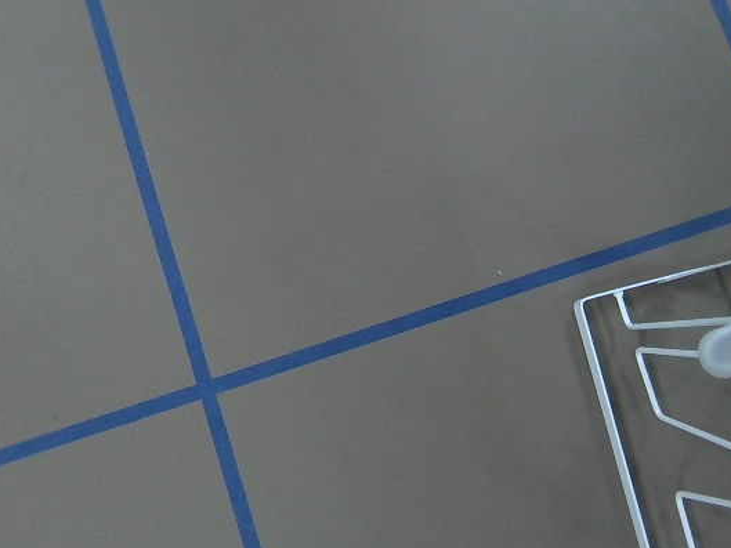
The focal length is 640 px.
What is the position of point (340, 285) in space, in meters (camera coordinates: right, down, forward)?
(-0.016, 0.007, 0.425)

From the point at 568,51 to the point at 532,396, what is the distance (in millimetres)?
233

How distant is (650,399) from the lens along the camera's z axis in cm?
40.6

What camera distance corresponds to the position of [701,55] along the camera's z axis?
43.0 cm

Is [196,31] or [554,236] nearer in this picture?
[554,236]

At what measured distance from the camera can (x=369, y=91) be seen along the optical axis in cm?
43.9

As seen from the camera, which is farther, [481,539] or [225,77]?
[225,77]

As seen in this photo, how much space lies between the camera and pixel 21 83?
452mm

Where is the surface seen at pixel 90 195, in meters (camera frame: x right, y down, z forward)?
(-0.188, -0.054, 0.440)

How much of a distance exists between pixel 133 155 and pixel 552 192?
285mm

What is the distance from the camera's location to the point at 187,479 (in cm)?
41.5

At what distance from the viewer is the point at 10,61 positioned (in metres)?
0.455

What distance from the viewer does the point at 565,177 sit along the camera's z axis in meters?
0.426

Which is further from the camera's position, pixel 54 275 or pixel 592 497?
pixel 54 275

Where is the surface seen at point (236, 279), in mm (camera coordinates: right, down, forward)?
(-86, 4, 428)

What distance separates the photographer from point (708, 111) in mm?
426

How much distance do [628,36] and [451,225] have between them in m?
0.177

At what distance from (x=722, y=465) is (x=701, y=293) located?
109mm

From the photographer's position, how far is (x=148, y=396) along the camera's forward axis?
1.386ft

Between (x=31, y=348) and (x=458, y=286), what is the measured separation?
0.287 m

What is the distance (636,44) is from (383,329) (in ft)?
0.845
